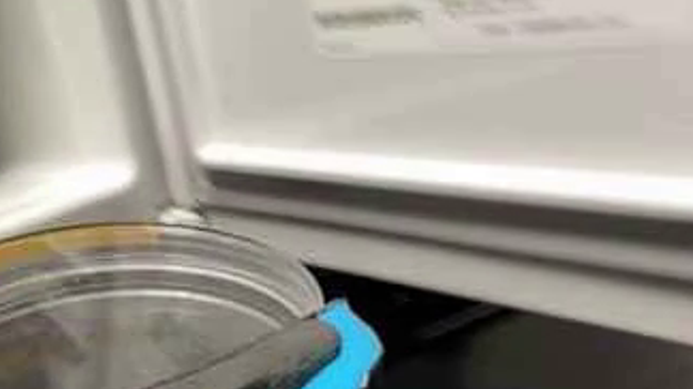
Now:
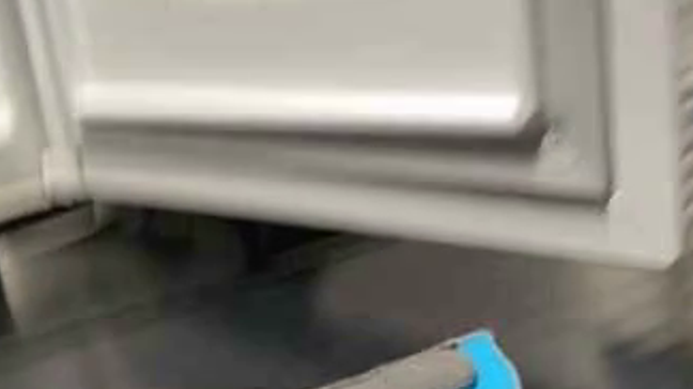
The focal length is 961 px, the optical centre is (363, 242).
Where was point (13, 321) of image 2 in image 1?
out of view
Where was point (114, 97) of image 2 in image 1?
[246, 146]
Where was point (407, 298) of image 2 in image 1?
[578, 371]
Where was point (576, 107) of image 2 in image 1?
out of view
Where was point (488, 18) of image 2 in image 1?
out of view
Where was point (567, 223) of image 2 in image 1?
out of view
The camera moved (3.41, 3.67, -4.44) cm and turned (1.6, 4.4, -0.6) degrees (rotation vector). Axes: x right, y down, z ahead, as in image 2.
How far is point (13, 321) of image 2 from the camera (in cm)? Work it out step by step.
In image 1: out of view, so can't triangulate
Depth ~ 42.4 cm
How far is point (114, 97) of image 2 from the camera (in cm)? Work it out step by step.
In image 1: (246, 146)
Lens distortion: small
With the camera's turn undone = (246, 146) rotated by (-1.6, -4.4, 0.6) degrees = (172, 170)
Shift in y = 170 - 97 = 73 px
Pixels from centre = 170 - 242 = -72 px
Depth = (focal length * move down - pixels from centre * move ahead) / shift = (961 * 3.67 - (-72) * (-4.44)) / 73 = (3526.87 - 319.68) / 73 = 3207.19 / 73 = 43.9 cm
